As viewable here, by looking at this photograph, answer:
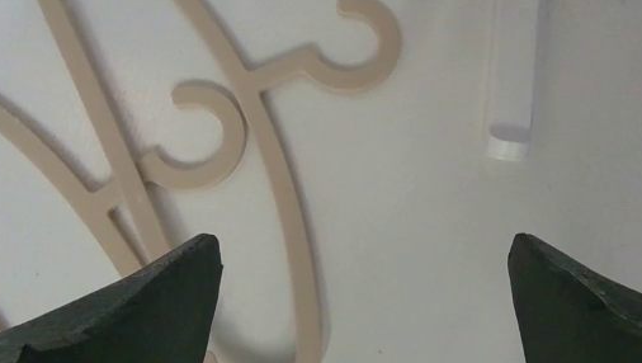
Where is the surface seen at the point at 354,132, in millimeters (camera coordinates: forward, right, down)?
(395, 25, -35)

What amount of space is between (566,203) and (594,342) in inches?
12.13

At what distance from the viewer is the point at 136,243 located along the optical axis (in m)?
0.385

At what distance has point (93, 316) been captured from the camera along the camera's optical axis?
0.304ft

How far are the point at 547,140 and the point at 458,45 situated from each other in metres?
0.097

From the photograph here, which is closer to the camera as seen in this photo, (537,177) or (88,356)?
(88,356)

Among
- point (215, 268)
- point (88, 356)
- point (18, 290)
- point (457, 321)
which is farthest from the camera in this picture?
point (18, 290)

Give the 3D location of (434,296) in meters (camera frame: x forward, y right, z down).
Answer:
(0.363, 0.077, 0.077)

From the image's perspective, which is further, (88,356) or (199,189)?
(199,189)

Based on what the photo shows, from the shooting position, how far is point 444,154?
15.21 inches

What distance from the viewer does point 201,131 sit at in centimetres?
40.4

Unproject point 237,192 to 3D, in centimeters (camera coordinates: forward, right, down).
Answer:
(39.0, -5.7, 0.8)

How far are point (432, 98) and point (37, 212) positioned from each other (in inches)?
11.40

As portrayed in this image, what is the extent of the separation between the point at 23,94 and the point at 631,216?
17.61 inches

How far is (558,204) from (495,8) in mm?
156

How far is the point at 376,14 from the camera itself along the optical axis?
0.417 m

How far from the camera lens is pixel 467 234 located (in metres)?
0.372

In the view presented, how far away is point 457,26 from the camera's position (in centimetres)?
41.0

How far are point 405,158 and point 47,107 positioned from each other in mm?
263

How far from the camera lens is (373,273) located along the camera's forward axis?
1.214ft

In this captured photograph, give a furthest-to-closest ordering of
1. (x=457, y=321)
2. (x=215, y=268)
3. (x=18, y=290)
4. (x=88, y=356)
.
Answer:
1. (x=18, y=290)
2. (x=457, y=321)
3. (x=215, y=268)
4. (x=88, y=356)

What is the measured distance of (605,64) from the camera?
15.53 inches

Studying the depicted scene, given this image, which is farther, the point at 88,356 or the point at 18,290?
the point at 18,290
